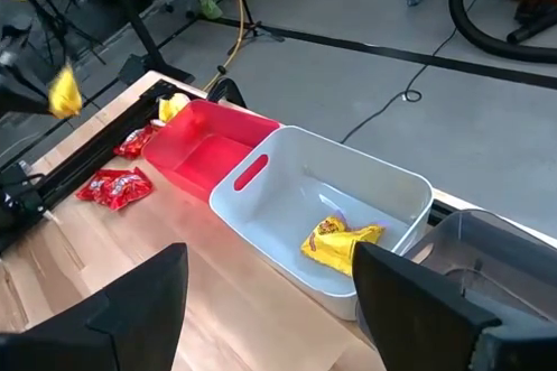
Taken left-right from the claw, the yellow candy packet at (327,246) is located 7.8cm to the right.
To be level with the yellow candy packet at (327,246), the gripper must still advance 23.6cm.
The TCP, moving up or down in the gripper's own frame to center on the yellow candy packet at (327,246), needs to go 12.5cm down.
